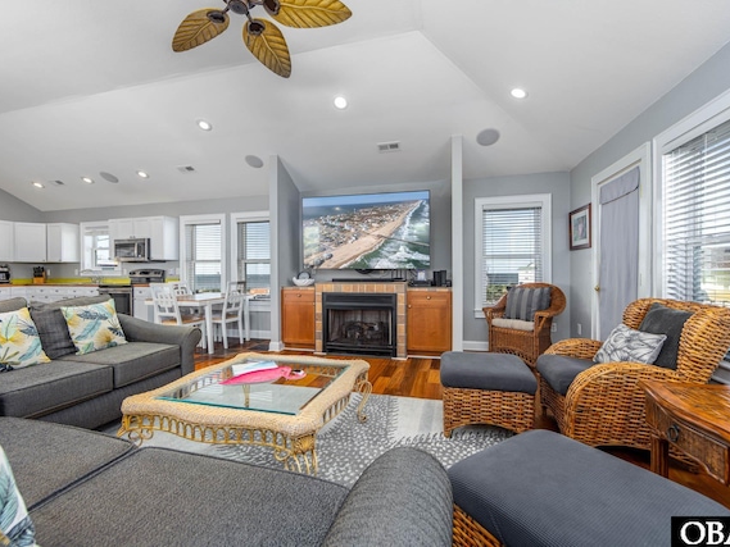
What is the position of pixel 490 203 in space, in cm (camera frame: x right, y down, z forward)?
(170, -95, 462)

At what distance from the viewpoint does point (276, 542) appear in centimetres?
77

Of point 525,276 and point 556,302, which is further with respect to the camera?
point 525,276

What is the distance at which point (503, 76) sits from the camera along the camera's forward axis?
303 centimetres

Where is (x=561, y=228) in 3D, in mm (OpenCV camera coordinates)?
(2501, -570, 4362)

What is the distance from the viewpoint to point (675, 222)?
2.40 m

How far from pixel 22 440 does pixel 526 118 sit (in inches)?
172

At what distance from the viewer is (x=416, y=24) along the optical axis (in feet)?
9.31

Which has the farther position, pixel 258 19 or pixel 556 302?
pixel 556 302

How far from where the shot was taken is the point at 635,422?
6.16 feet

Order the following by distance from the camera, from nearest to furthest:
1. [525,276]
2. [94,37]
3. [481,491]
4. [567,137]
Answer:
[481,491], [94,37], [567,137], [525,276]

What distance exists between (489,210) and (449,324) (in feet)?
5.61

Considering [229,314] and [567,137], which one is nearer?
[567,137]

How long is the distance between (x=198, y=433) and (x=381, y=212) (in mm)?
3481

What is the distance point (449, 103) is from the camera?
3.59 metres

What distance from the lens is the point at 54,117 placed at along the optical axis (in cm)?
440

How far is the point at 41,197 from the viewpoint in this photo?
635 centimetres

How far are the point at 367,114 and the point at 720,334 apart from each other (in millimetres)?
3423

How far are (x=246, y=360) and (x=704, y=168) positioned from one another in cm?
333

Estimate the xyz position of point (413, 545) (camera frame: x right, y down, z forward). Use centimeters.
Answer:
(9, 48, 60)

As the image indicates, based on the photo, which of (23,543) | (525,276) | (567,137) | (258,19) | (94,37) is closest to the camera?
(23,543)

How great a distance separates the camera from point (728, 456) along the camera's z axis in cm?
101

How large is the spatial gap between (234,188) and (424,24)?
3736 millimetres
